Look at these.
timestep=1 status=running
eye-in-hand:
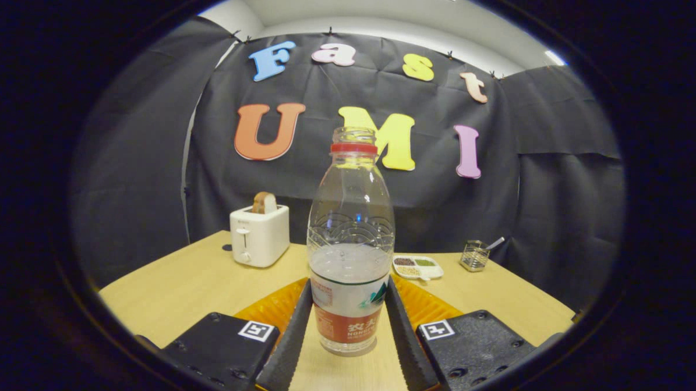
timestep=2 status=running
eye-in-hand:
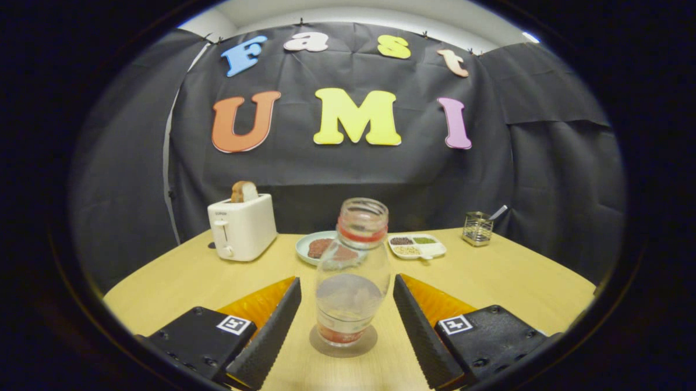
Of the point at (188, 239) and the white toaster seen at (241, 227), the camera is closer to the white toaster seen at (241, 227).
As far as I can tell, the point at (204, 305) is 20.7 cm from the camera.
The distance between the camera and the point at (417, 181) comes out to 73.5 cm.
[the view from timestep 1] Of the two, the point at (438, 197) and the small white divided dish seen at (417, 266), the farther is the point at (438, 197).
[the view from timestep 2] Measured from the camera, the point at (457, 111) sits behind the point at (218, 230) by 37.8 cm.
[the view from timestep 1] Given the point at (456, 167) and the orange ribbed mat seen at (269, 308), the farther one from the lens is the point at (456, 167).
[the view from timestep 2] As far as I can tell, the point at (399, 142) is 72.2 cm from the camera.
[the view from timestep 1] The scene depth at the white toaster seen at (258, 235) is 43.2 cm.
